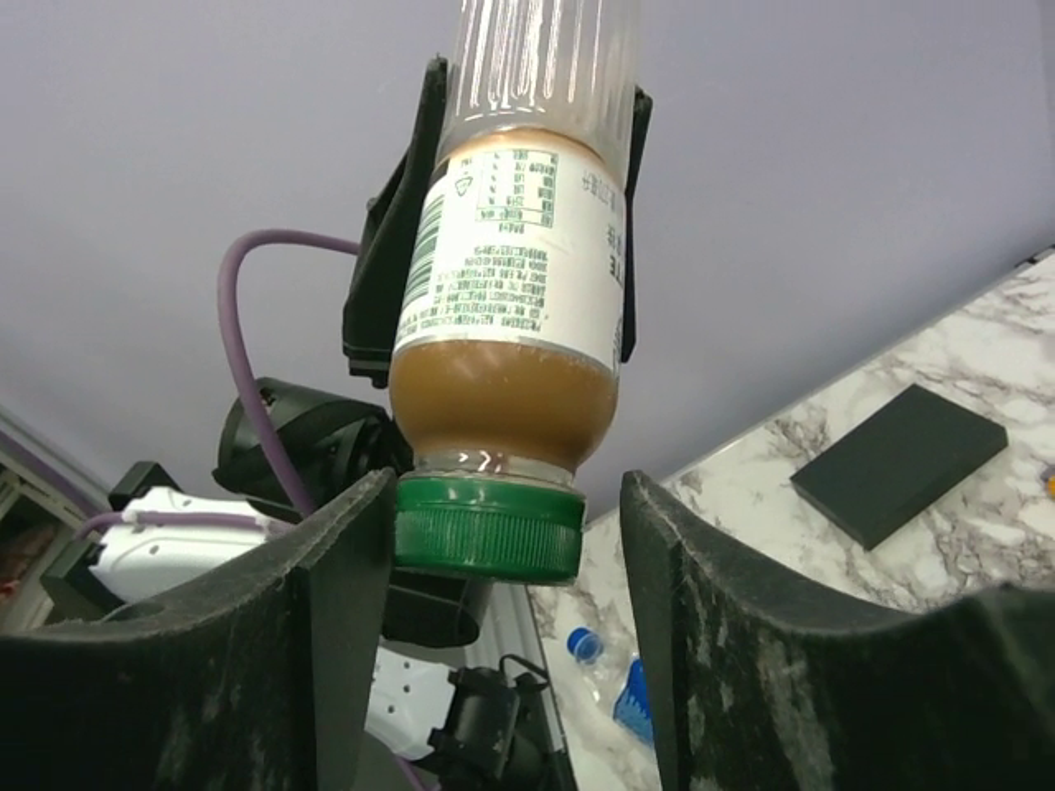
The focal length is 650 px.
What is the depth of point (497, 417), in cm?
12.2
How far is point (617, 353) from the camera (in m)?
0.137
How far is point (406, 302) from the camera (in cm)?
13.8
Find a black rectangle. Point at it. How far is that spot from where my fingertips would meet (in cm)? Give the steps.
Where the fingertips would meet: at (507, 485), depth ≈ 14.9 cm
Black rectangle: at (920, 444), depth ≈ 59.1 cm
Ahead = object depth − fingertip depth = 59.1 − 14.9 = 44.2 cm
Right of the fingertips ≈ 36.4 cm
Down from the fingertips ≈ 2.1 cm
Distance = √(ahead² + right² + down²) = √(44.2² + 36.4² + 2.1²) = 57.3 cm
